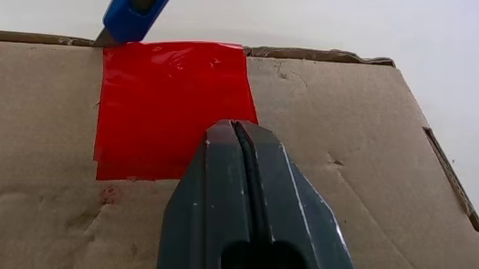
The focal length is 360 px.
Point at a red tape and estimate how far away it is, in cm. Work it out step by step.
Position in the image: (166, 91)
Endpoints: (99, 110), (255, 110)
Size in pixels = 255 - 99 = 156 px
Actual size: about 4.5 cm
Depth = focal length * actual size / size in pixels = 360 * 4.5 / 156 = 10.4 cm
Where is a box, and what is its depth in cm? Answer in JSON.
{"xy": [24, 247], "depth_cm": 7.7}
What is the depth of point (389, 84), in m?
0.128
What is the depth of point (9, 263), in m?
0.074
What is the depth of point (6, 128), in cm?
9.5
